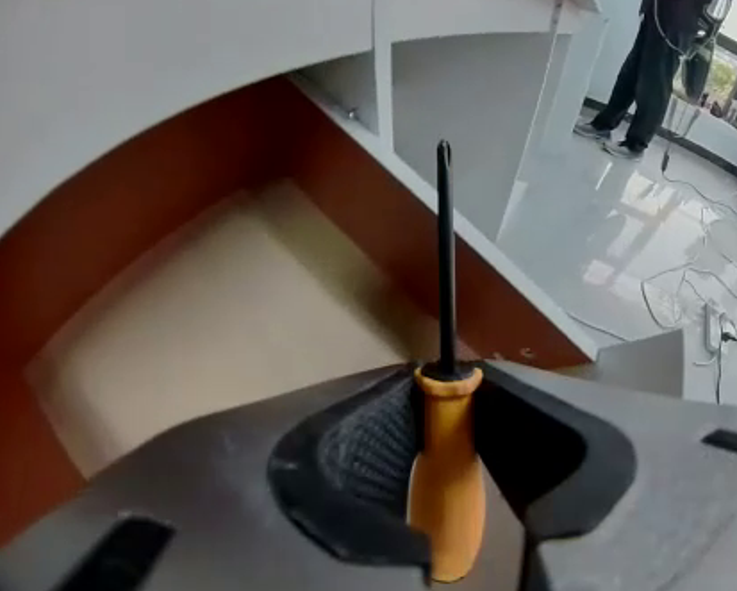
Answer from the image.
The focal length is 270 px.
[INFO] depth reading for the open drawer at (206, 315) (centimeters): 18.4
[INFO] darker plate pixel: Can't see any darker plate.
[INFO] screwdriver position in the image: (445, 466)
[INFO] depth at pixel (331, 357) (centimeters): 19.2
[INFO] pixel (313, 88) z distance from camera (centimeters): 13.8
